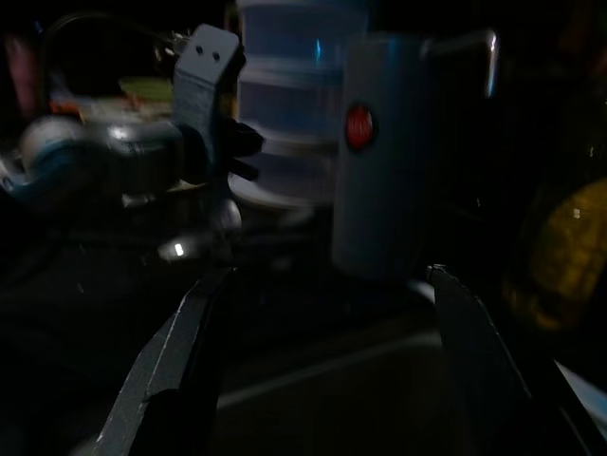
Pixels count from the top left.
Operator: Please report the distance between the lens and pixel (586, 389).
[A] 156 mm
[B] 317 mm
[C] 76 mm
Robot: B
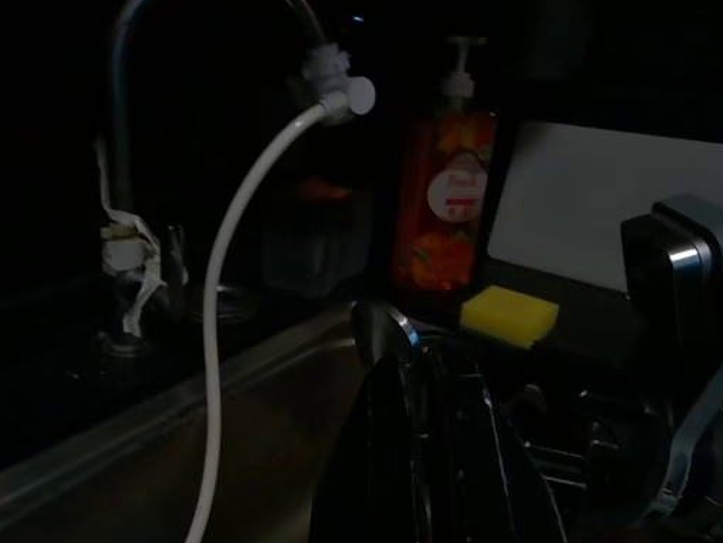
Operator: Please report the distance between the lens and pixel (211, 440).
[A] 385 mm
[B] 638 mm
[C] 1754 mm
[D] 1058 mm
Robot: A
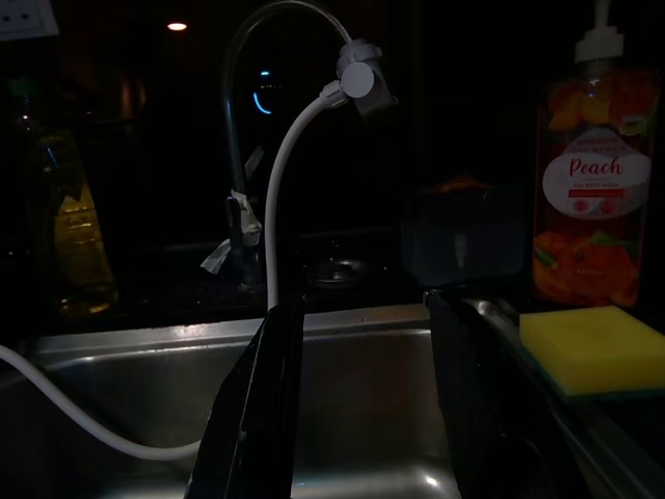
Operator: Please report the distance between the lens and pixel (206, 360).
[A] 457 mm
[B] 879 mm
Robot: A
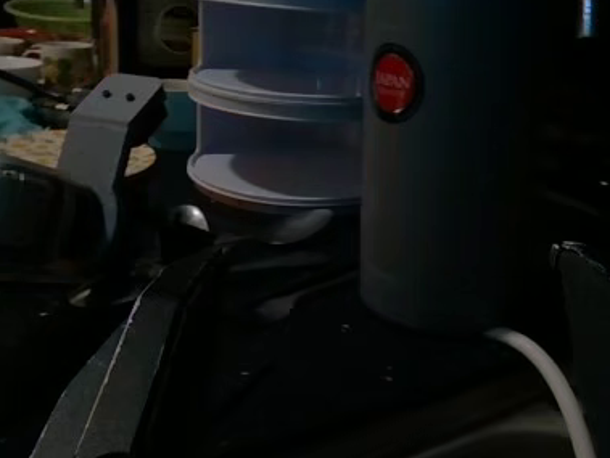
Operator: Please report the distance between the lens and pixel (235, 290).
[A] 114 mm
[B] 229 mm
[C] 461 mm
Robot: C
